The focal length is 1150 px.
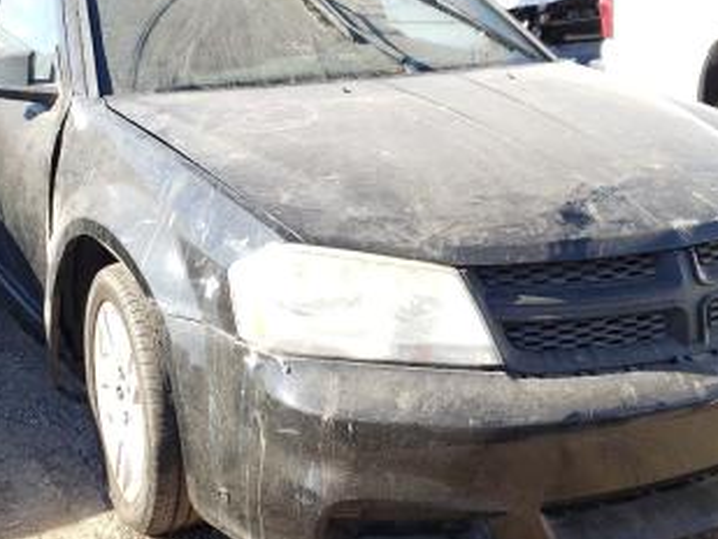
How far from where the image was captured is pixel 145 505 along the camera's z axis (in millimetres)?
2848

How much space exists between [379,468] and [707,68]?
408 centimetres

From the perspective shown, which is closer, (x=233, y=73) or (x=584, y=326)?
(x=584, y=326)

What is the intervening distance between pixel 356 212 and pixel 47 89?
4.46 ft

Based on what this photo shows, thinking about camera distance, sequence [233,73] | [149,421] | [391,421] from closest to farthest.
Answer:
1. [391,421]
2. [149,421]
3. [233,73]

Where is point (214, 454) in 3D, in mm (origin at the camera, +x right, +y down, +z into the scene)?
(-319, 408, 2552)

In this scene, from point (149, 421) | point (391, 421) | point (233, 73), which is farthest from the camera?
point (233, 73)

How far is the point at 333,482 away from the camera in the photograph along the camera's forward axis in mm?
2349

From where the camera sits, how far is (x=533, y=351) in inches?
94.5

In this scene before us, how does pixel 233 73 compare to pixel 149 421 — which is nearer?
pixel 149 421

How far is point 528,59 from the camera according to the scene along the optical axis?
153 inches

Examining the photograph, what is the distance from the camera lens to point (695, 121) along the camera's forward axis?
3.22 metres

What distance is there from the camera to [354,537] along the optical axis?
95.9 inches

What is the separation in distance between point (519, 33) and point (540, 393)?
2028 millimetres

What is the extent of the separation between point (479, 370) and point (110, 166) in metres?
1.20

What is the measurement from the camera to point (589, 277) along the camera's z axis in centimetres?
246

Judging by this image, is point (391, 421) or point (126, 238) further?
point (126, 238)

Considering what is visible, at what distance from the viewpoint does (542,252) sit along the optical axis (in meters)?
2.42

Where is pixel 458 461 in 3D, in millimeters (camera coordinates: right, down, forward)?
(197, 378, 2299)

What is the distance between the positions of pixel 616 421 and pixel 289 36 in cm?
176

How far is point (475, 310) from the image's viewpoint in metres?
2.38

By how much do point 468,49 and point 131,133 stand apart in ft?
4.33

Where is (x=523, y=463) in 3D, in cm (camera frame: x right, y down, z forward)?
(33, 38, 231)
